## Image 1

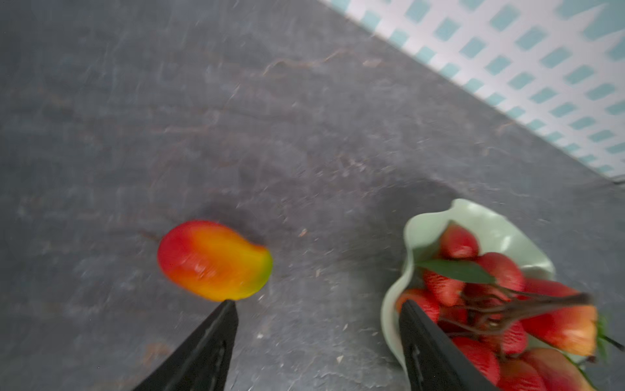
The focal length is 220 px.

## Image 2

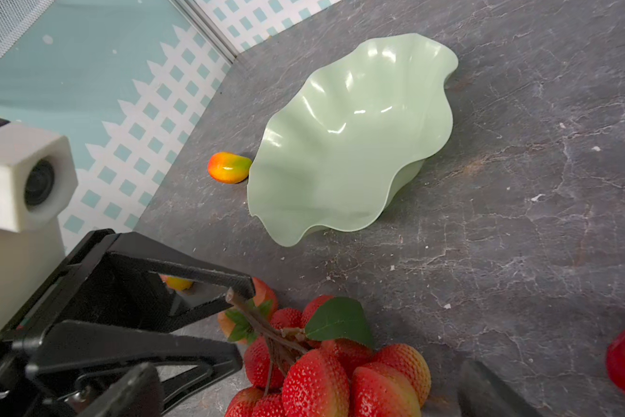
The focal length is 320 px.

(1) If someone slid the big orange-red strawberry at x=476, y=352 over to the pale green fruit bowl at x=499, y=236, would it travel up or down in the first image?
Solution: up
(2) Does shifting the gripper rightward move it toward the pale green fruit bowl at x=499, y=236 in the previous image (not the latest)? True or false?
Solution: true
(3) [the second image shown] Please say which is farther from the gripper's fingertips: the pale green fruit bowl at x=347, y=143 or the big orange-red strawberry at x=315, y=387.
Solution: the pale green fruit bowl
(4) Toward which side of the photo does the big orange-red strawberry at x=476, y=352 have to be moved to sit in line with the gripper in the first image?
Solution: left
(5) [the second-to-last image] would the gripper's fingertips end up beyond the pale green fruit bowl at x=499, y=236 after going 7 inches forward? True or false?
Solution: true
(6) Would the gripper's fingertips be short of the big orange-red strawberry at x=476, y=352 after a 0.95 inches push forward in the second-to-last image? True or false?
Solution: true
